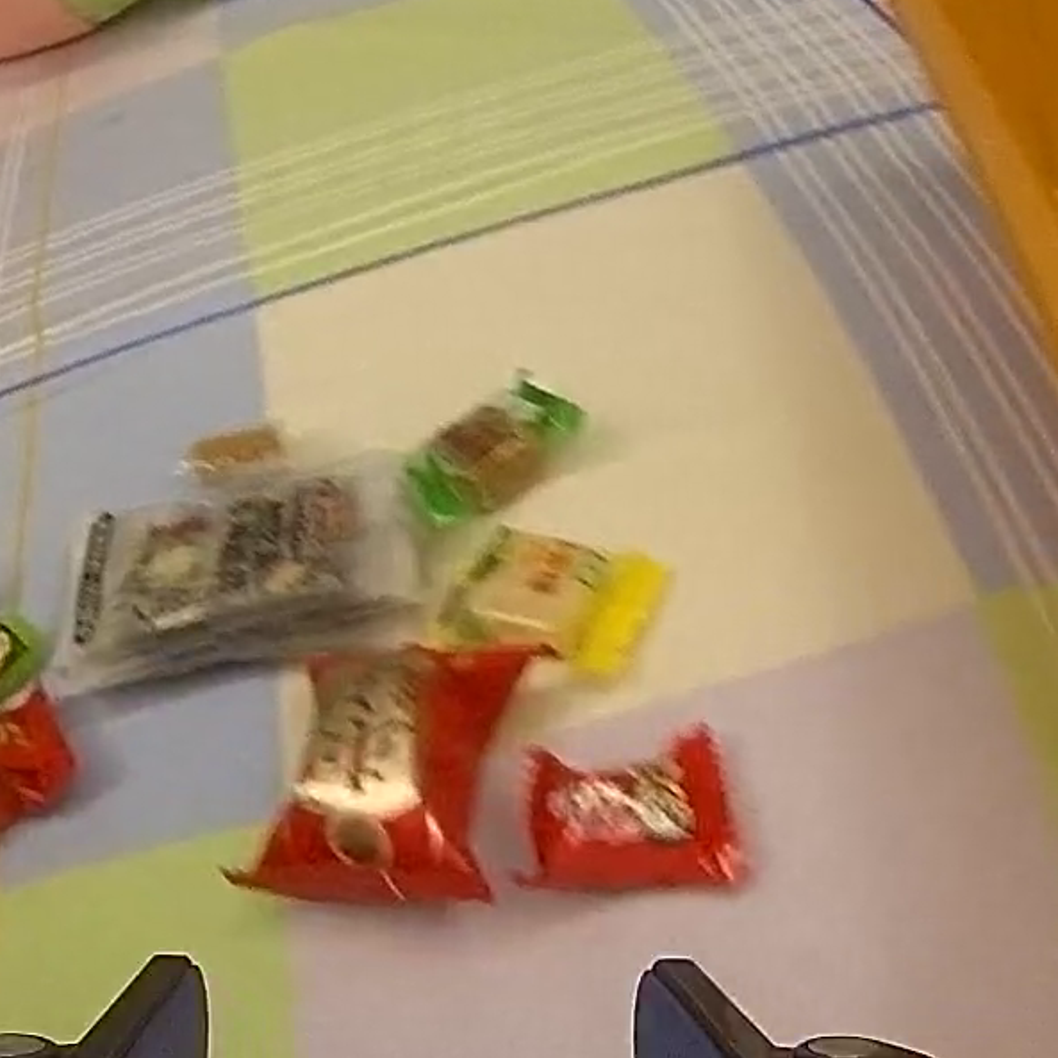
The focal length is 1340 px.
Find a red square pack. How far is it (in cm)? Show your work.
Location: (630, 810)
Edge pixels: (529, 833), (732, 804)
Span in pixels = √((732 − 529)² + (833 − 804)²) = 205 px
Actual span ≈ 3.7 cm
Depth = focal length × actual span / span in pixels = 1340 × 3.7 / 205 = 24.2 cm
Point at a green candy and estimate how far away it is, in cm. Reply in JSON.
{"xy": [487, 454], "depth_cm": 29.6}
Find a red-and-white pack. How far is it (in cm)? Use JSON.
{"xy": [389, 775], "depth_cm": 23.2}
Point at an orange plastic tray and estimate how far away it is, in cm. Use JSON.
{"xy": [1014, 150], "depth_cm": 23.2}
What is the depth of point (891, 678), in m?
0.25
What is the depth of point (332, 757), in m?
0.24
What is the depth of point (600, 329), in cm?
33.0
